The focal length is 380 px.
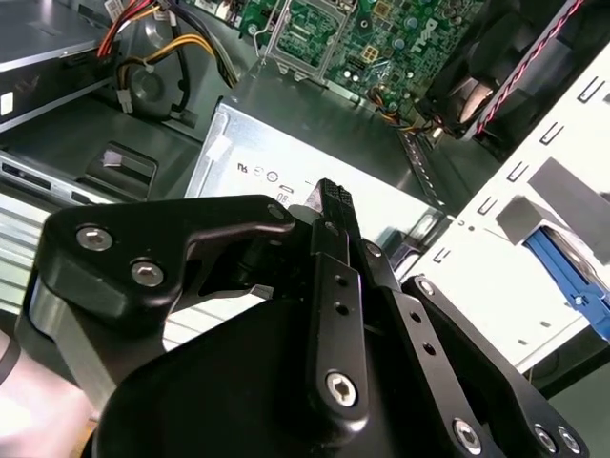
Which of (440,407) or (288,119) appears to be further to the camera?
(288,119)

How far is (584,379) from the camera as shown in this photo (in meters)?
1.72

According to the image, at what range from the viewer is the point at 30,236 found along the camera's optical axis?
1.497 ft

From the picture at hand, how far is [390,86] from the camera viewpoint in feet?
1.02

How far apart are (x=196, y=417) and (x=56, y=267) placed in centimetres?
3.8

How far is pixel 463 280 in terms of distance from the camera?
44.8cm

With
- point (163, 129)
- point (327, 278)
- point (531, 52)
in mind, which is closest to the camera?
point (327, 278)

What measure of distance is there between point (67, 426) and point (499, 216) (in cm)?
50.8

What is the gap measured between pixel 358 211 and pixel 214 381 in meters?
0.17

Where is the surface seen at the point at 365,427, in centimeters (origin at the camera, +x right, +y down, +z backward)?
(1.1, 3.6, -6.7)

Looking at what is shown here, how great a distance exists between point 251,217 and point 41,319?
0.05 meters

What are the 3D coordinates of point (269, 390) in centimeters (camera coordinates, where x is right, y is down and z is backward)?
(-0.6, 2.9, -6.7)

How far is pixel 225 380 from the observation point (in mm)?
64

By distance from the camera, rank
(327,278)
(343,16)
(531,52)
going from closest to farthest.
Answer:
(327,278)
(531,52)
(343,16)

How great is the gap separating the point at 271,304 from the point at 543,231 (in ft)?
1.15

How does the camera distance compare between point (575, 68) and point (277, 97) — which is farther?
point (277, 97)

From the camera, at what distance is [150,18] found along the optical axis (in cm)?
30.4

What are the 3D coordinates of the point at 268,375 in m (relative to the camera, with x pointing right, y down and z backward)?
(-0.007, 0.027, -0.069)

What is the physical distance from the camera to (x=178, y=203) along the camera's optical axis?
97 millimetres

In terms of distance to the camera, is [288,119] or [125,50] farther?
[125,50]

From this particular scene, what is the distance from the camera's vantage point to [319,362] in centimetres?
6.6

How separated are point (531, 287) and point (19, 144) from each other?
0.52 m

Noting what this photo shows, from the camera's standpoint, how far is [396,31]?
290 mm
